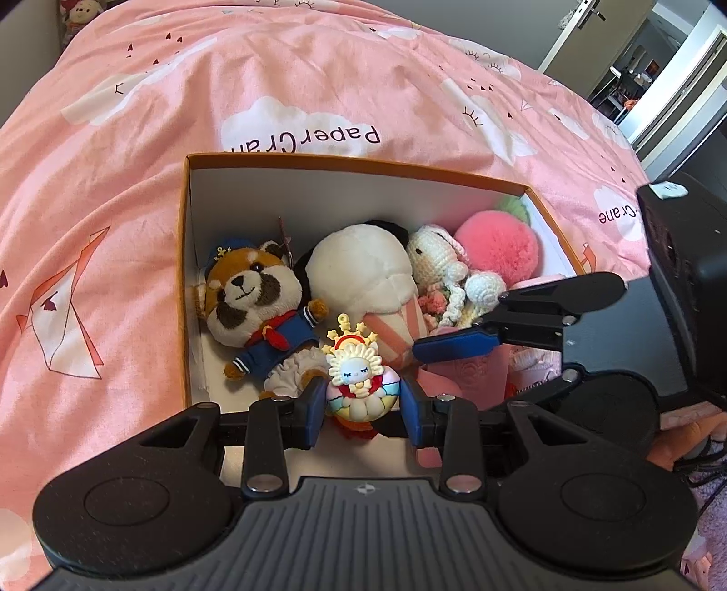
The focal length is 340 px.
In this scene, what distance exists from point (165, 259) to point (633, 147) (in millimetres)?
3718

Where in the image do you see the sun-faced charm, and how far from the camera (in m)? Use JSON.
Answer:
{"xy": [361, 384], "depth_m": 0.147}

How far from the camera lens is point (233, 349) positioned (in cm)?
23.1

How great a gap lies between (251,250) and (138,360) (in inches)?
4.43

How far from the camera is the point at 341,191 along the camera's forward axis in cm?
23.8

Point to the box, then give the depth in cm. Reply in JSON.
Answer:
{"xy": [183, 282], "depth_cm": 14.3}

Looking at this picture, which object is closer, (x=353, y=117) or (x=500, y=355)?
(x=500, y=355)

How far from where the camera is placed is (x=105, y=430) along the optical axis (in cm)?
16.5

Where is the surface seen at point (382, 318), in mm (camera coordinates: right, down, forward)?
(12, 11, 232)

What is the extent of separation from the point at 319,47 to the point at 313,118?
145 millimetres

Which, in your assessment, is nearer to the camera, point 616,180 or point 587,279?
point 587,279

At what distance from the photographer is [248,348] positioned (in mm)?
213

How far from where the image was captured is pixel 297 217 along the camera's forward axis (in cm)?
24.5

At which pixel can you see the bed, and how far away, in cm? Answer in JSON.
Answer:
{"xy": [317, 91], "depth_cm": 33.8}

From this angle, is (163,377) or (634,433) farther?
(163,377)

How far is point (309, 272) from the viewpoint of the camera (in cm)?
24.2

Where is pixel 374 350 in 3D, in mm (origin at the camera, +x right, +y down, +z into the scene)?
(4, 21, 154)

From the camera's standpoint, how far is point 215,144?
12.12 inches

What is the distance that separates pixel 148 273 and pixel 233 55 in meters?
0.273

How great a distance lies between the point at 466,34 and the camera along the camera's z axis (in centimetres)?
136.8
